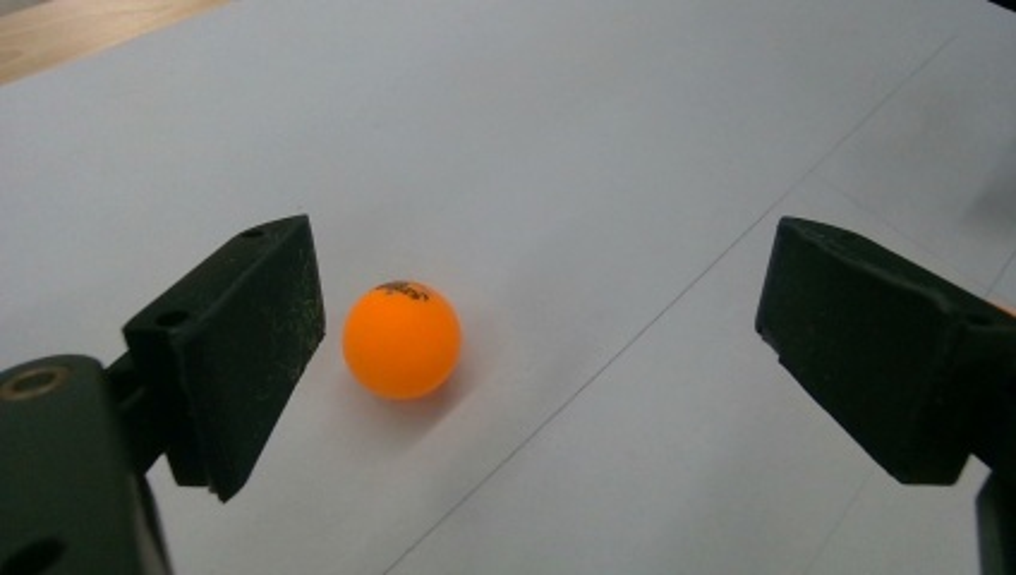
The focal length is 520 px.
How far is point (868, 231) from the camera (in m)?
0.246
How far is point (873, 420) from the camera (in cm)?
7.4
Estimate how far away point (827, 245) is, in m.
0.082
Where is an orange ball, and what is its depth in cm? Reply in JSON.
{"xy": [401, 334], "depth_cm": 16.1}
